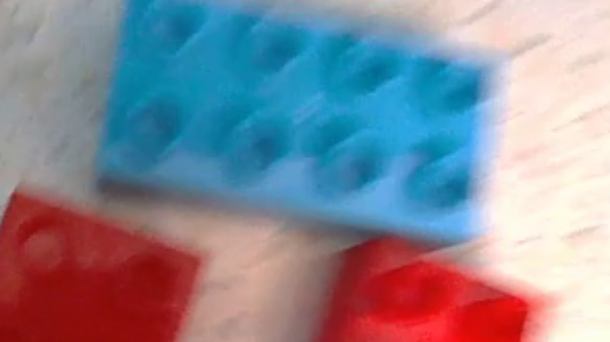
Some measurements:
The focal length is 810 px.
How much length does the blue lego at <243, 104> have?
The longest measurement of the blue lego at <243, 104> is around 63 millimeters.
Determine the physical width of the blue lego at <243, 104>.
The blue lego at <243, 104> is approximately 32 millimeters in width.
